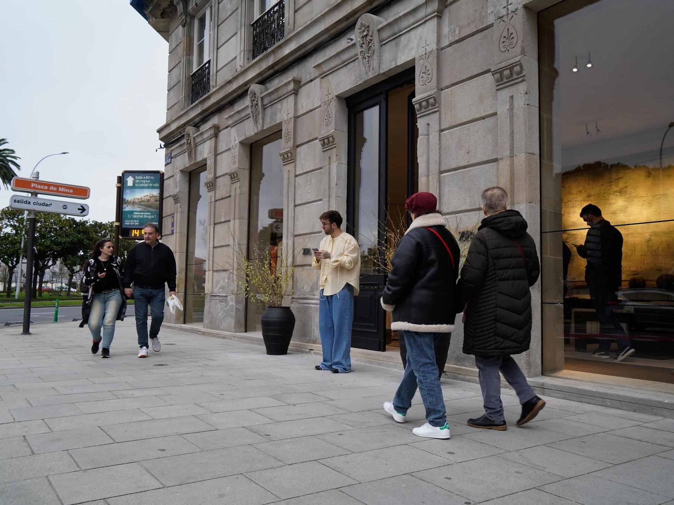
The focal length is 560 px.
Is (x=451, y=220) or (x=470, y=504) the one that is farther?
(x=451, y=220)

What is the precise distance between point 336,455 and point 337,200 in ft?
21.3

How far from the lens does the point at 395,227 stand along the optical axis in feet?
30.0

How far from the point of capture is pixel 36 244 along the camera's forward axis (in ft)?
167

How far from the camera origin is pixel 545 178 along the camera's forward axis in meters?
6.69

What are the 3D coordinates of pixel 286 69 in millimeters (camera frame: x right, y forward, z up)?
(-1028, 11433, 3727)

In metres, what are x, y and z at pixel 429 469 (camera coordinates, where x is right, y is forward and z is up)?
(0.57, 3.46, -1.34)

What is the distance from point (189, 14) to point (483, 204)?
14.8m

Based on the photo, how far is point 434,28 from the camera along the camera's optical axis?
785cm

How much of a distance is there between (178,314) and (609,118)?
12.4 m

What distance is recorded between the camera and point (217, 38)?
14674 millimetres

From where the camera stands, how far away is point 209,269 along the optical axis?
14.1 m

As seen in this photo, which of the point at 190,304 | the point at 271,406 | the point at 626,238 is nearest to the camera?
the point at 271,406

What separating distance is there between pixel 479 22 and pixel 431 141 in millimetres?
1607

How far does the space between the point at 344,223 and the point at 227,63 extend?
668 cm

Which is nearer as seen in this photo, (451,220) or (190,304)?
(451,220)

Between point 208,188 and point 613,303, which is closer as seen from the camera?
point 613,303

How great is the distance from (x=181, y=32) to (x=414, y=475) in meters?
16.6

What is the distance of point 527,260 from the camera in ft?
14.7

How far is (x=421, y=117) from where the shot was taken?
7.96 m

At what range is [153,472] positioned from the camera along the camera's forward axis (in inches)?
130

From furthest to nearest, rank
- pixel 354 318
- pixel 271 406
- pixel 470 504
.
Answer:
pixel 354 318
pixel 271 406
pixel 470 504

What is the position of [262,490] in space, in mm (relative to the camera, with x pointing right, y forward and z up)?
(-405, 3041, -1291)
